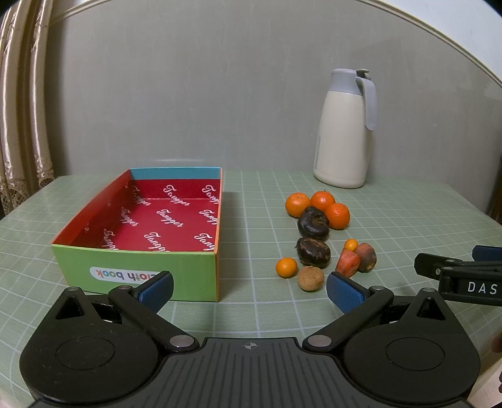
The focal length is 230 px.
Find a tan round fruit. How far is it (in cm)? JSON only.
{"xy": [309, 278], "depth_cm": 21.0}
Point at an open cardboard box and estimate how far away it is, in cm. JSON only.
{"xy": [138, 269], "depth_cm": 17.5}
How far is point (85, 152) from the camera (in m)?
0.545
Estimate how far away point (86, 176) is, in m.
0.499
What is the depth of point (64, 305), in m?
0.066
